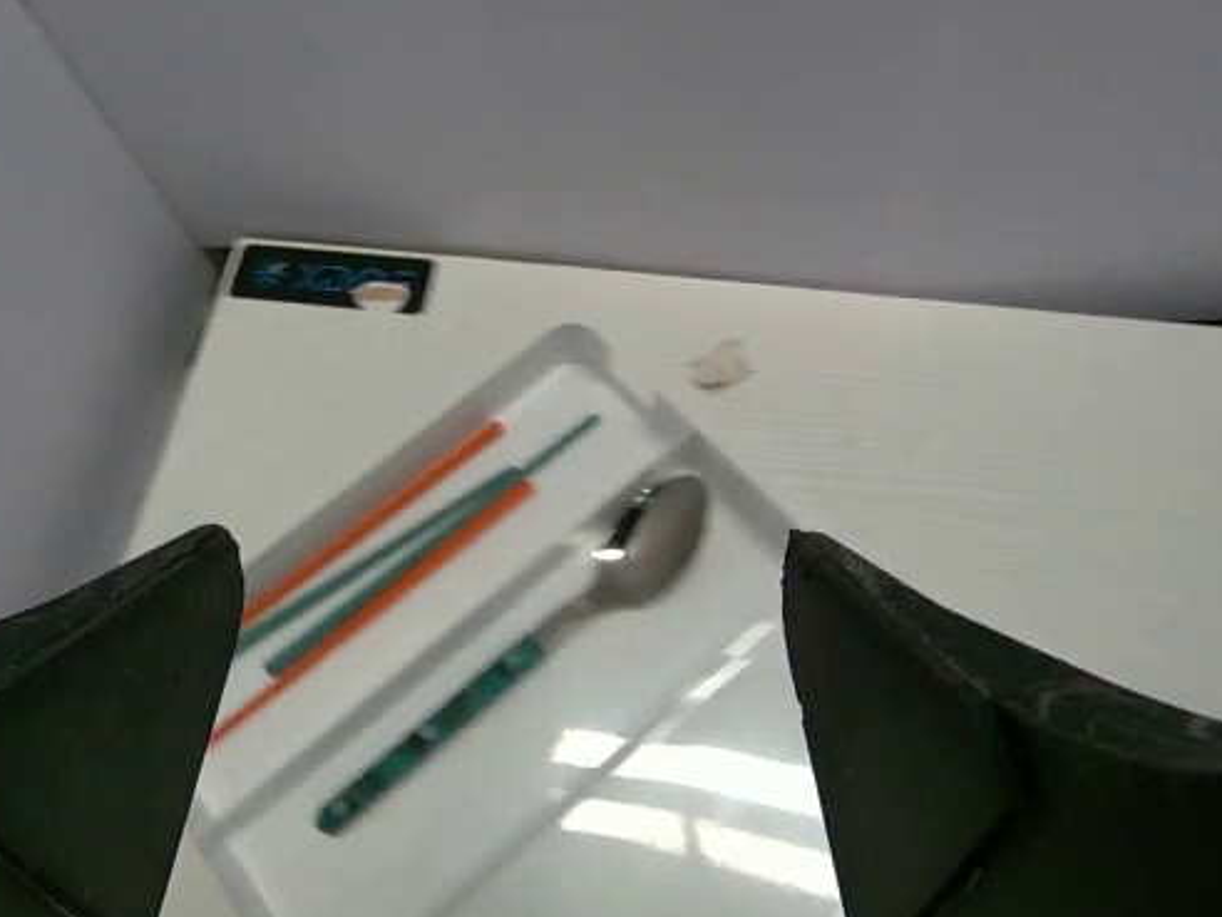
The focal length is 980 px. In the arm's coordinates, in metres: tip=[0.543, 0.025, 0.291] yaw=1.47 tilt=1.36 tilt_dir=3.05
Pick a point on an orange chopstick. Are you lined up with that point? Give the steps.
Orange chopstick: at (470, 530)
Going straight down, the gripper lands at: (580, 790)
Offset right in the image ≈ -0.048 m
Offset up in the image ≈ 0.112 m
Image right, in the arm's axes = (cos(yaw), sin(yaw)) = (cos(1.47), sin(1.47)) = (0.101, 0.995)
Image up, in the arm's axes = (-sin(yaw), cos(yaw)) = (-0.995, 0.101)
Move = offset right * image right + offset up * image up = -0.048 * (0.101, 0.995) + 0.112 * (-0.995, 0.101) = (-0.116, -0.036) m
New position = tip + move = (0.543, 0.025) + (-0.116, -0.036) = (0.427, -0.011) m
Length of the move = sqrt((-0.116)^2 + (-0.036)^2) = 0.121 m
Lined up (within 0.02 m)? 0.121 >= 0.02, so no
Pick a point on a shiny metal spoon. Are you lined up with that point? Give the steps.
Shiny metal spoon: at (651, 540)
Going straight down, the gripper lands at: (580, 790)
Offset right in the image ≈ 0.032 m
Offset up in the image ≈ 0.099 m
Image right, in the arm's axes = (cos(yaw), sin(yaw)) = (cos(1.47), sin(1.47)) = (0.101, 0.995)
Image up, in the arm's axes = (-sin(yaw), cos(yaw)) = (-0.995, 0.101)
Move = offset right * image right + offset up * image up = 0.032 * (0.101, 0.995) + 0.099 * (-0.995, 0.101) = (-0.095, 0.042) m
New position = tip + move = (0.543, 0.025) + (-0.095, 0.042) = (0.448, 0.067) m
Length of the move = sqrt((-0.095)^2 + 0.042^2) = 0.104 m
Lined up (within 0.02 m)? 0.104 >= 0.02, so no
